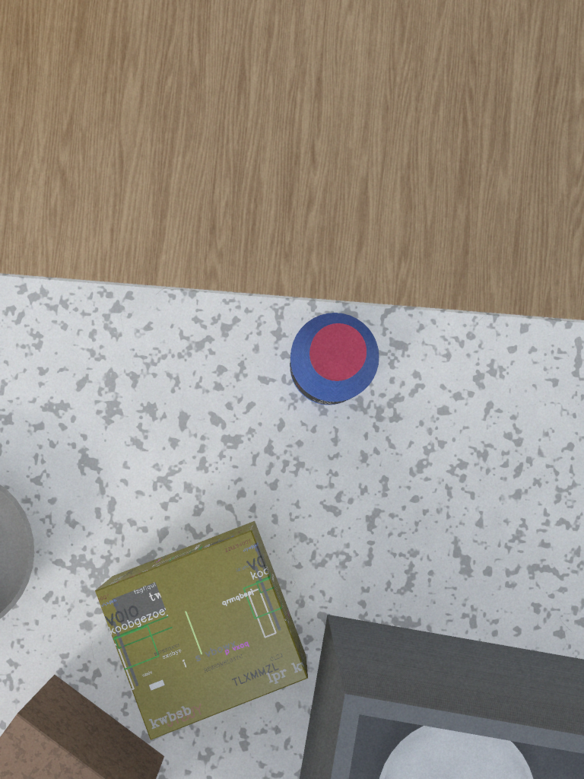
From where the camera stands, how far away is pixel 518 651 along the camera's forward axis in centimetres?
55.1

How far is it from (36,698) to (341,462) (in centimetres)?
23.4

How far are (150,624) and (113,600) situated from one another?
26 millimetres

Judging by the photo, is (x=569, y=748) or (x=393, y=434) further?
(x=393, y=434)

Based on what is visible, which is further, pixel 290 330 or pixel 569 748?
pixel 290 330

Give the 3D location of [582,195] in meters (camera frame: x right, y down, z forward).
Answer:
(0.408, -0.272, 1.221)

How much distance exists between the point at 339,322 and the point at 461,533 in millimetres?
176

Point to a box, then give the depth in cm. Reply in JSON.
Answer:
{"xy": [202, 630], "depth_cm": 50.9}

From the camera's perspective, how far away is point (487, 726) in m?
0.392

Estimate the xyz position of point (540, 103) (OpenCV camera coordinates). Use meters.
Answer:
(0.351, -0.404, 1.227)

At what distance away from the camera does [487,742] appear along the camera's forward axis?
54.5cm

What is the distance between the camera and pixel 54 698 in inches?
20.76

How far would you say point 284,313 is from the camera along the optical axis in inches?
22.50

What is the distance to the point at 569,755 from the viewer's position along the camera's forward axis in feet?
1.825

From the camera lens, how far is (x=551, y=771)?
0.556 m

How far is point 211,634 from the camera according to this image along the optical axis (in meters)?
0.509

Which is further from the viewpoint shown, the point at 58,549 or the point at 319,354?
the point at 58,549

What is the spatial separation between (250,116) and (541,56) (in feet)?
1.379
